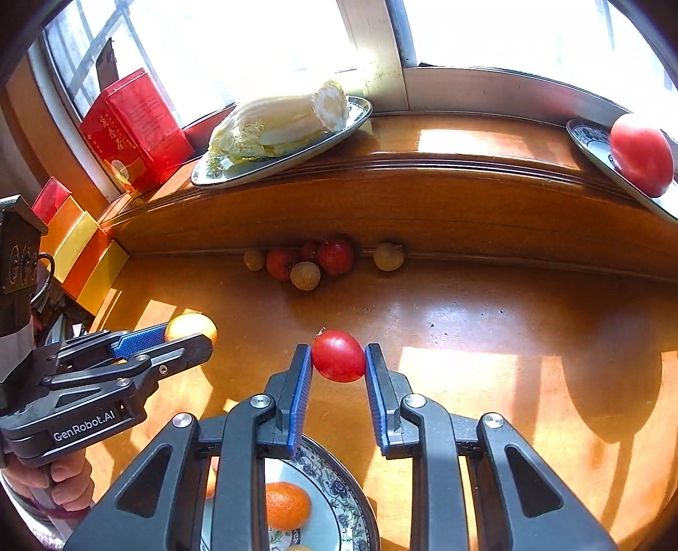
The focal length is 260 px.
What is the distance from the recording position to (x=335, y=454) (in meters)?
0.149

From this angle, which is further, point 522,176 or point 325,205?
point 325,205

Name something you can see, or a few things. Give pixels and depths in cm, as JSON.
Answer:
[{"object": "small red fruit", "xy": [338, 356], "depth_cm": 11.0}]

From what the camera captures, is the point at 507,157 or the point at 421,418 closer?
the point at 421,418

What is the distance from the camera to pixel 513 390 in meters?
0.140

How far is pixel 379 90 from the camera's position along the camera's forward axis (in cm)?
19.7

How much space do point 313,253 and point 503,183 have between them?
17.1 cm

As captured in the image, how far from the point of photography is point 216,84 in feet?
0.833

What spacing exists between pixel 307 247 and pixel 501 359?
0.631ft

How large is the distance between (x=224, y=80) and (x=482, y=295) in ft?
1.311

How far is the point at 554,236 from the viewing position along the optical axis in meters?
0.157

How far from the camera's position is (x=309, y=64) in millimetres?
220

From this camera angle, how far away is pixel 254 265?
258 mm

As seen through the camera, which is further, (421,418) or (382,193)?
(382,193)

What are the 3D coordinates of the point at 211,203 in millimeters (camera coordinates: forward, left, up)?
(238, 133, 84)

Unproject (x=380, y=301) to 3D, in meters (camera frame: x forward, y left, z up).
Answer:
(0.210, -0.033, -0.014)

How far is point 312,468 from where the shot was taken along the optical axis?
5.45 inches

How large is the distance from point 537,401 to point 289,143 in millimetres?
252
